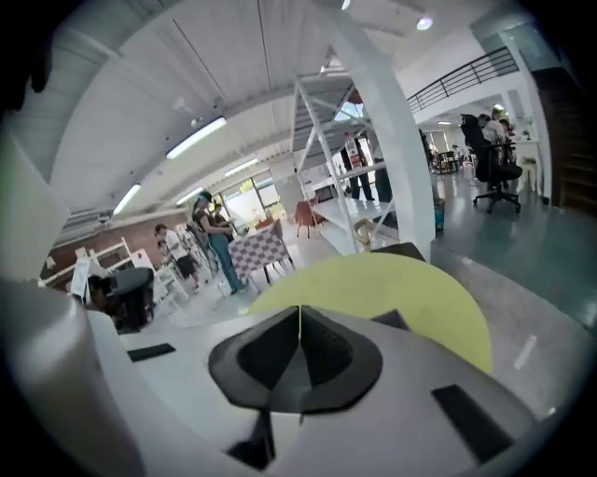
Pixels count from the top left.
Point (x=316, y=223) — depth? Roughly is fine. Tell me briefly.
The z-distance from the camera to point (x=316, y=223) is 3.1 m.

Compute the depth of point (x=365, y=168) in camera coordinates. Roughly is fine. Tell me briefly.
Measured from the camera, point (x=365, y=168) is 1.0 m away.

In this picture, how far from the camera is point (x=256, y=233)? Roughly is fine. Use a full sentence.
From where the picture was taken, point (x=256, y=233) is about 1.6 m away.

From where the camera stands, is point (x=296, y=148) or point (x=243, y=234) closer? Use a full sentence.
In this photo, of point (x=296, y=148) and point (x=243, y=234), the one closer to the camera is point (x=243, y=234).

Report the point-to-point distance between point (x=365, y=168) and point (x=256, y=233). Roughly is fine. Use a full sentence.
Point (x=256, y=233) lies at a distance from point (x=365, y=168) of about 1.3 m.

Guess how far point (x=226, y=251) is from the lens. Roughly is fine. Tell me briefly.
The range from the camera to point (x=226, y=251) is 1.9 m.

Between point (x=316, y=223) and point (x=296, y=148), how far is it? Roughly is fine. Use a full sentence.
Point (x=316, y=223) lies at a distance from point (x=296, y=148) of about 1.6 m.

